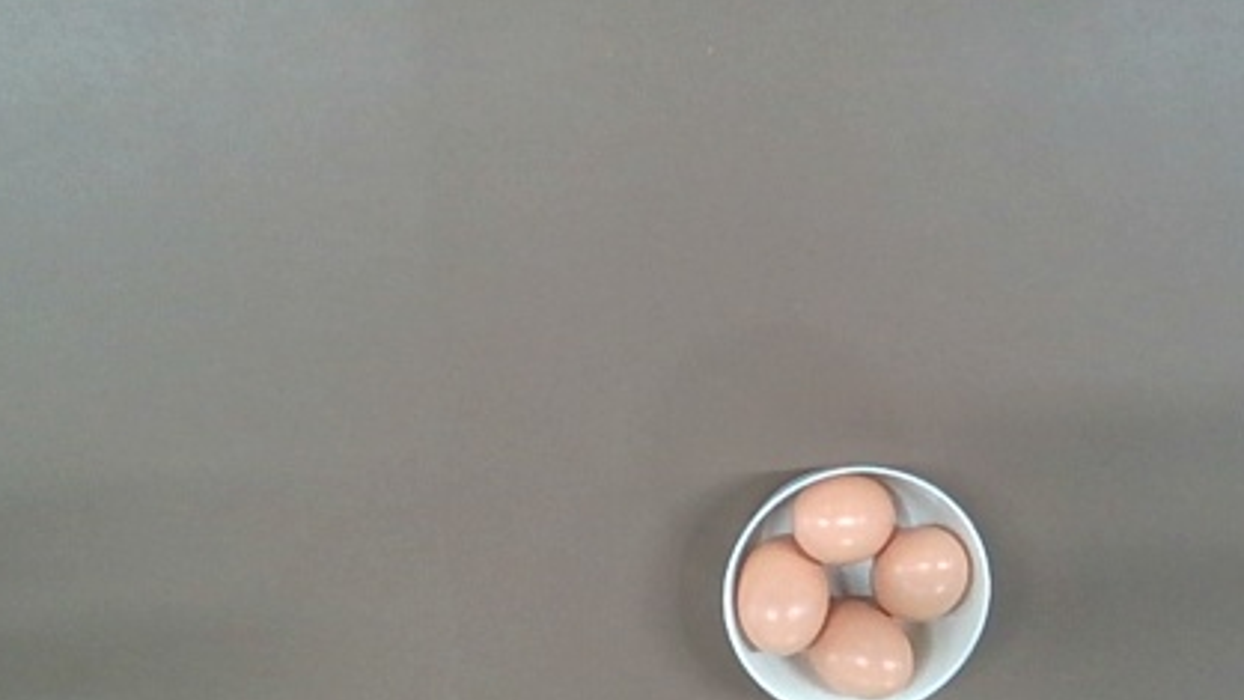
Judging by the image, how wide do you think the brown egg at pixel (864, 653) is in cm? About 4 cm.
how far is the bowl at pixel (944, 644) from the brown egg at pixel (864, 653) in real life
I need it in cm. roughly 4 cm
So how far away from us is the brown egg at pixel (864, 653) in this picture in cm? Roughly 51 cm.
